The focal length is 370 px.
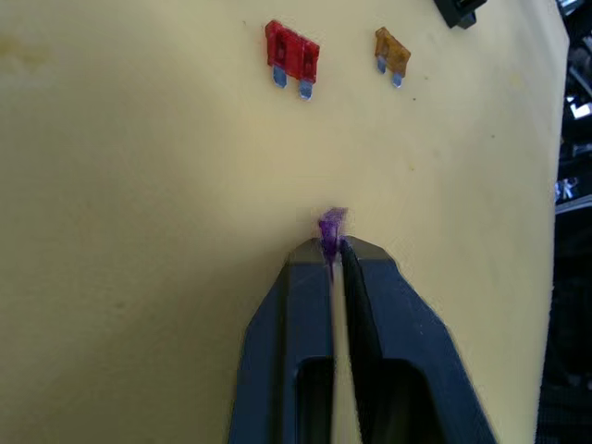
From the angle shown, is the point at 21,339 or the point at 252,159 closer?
the point at 21,339

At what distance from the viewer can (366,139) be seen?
0.135 meters

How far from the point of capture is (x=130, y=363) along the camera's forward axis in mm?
70

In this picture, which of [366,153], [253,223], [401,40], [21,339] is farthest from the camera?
[401,40]

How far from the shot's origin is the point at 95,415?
65 millimetres

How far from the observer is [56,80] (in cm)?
7.4

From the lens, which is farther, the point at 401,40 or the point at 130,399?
the point at 401,40

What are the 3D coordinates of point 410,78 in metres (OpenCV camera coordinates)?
(0.053, -0.067, 0.169)

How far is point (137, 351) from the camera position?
0.071 metres

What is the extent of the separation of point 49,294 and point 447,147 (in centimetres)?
16.8

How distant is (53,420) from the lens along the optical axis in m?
0.061

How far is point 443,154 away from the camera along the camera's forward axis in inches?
6.70

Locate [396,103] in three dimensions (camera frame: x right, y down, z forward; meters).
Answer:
(0.043, -0.051, 0.156)

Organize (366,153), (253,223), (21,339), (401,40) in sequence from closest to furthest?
(21,339) → (253,223) → (366,153) → (401,40)

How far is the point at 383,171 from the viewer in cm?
13.5

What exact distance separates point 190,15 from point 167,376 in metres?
0.091

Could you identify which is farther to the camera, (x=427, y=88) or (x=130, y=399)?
(x=427, y=88)

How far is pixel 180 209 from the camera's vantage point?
0.083 m

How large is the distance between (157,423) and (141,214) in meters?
0.042

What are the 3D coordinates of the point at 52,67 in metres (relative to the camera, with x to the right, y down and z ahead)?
(-0.050, -0.031, 0.074)

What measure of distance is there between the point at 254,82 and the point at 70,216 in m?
0.064

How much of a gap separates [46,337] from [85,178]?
0.101 ft
